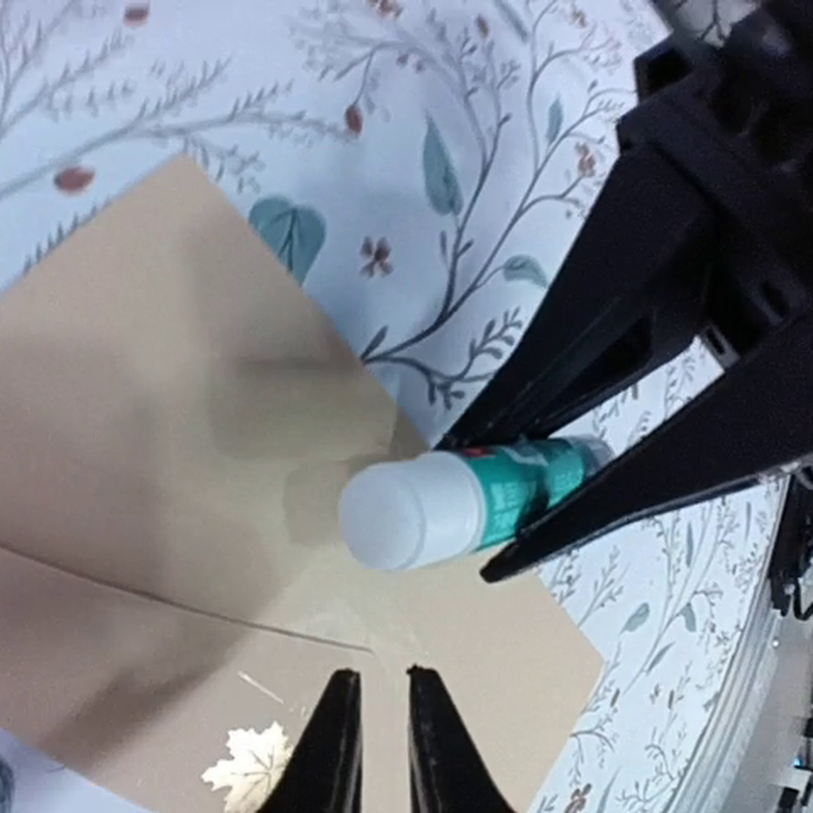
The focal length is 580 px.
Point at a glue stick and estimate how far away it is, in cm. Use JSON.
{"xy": [441, 507], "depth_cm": 8.7}
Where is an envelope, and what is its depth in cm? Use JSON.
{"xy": [94, 541], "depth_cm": 9.4}
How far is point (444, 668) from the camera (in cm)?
14.6
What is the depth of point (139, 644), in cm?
9.8
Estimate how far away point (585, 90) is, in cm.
21.9
